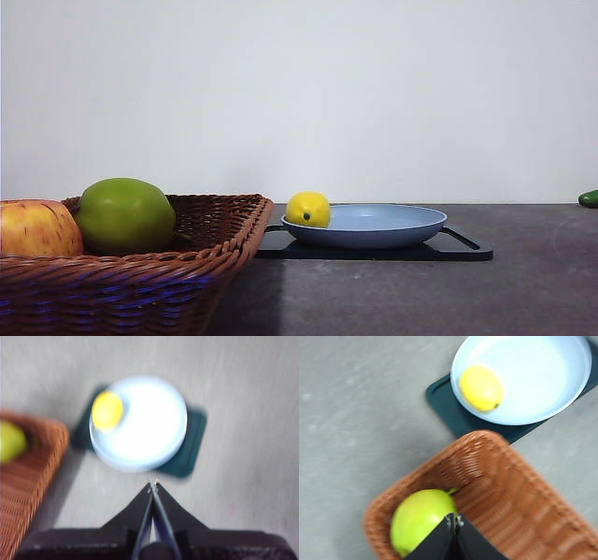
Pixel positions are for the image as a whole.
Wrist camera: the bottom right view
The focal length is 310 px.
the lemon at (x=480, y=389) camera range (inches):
17
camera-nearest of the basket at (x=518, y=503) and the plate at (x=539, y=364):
basket
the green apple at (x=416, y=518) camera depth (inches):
13
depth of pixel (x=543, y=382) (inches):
19
